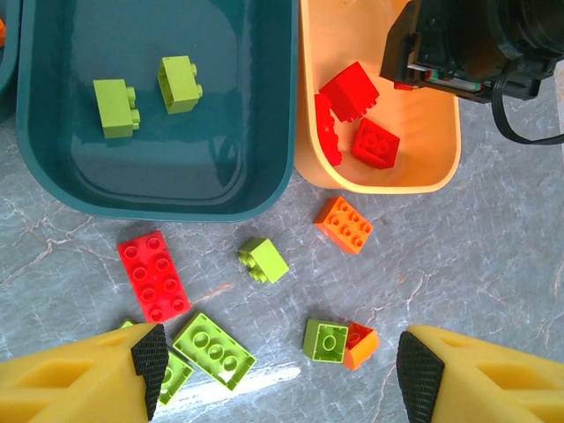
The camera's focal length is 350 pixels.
Which is the farther of the red lego at 145,256 and the shorter green lego at 326,337 from the gripper's fingertips? The shorter green lego.
which vertical way in the frame should the gripper move to stay clear of the lime green lego at 203,343? Up.
Should the gripper move right or left so that it ends up farther from the lime green lego at 203,343? Right.
Is a 8.7 centimetres forward movement of the gripper going to overshoot the lime green lego at 203,343 with the fingertips? No.
